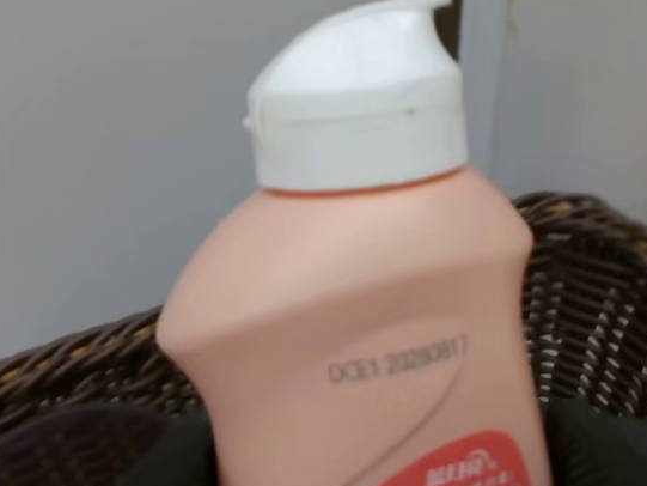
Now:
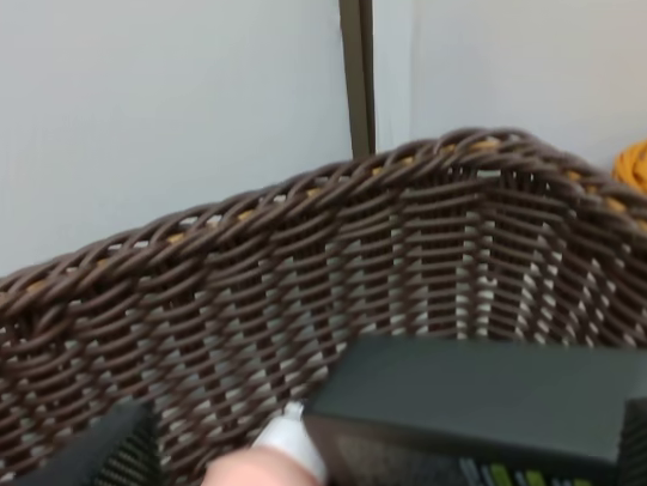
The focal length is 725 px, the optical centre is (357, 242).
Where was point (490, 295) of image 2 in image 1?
[555, 352]
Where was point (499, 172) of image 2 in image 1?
[569, 236]
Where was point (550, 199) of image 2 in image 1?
[619, 266]
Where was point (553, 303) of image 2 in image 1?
[616, 365]
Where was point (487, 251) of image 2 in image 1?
[554, 311]
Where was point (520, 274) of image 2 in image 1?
[585, 335]
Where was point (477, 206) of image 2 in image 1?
[546, 267]
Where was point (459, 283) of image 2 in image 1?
[525, 335]
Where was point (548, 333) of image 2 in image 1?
[610, 394]
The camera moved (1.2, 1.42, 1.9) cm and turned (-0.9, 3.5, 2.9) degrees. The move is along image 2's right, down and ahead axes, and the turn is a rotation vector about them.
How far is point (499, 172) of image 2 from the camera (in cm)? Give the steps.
In image 1: (569, 236)
Lens distortion: small
Corrected for the turn = (569, 236) rotated by (0.9, -3.5, -2.9) degrees = (521, 215)
Disparity in y = 215 - 172 = 43 px
Pixels from centre = 215 - 242 = -27 px
Depth = (focal length * move down - pixels from centre * move ahead) / disparity = (725 * 1.42 - (-27) * 1.9) / 43 = (1029.5 - (-51.3)) / 43 = 1080.8 / 43 = 25.1 cm
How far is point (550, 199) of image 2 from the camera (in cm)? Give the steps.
In image 1: (619, 266)
Lens distortion: small
Corrected for the turn = (619, 266) rotated by (0.9, -3.5, -2.9) degrees = (570, 242)
Disparity in y = 242 - 199 = 43 px
Pixels from centre = 242 - 242 = 0 px
Depth = (focal length * move down - pixels from centre * move ahead) / disparity = (725 * 1.42 - 0 * 1.9) / 43 = (1029.5 - 0) / 43 = 1029.5 / 43 = 23.9 cm
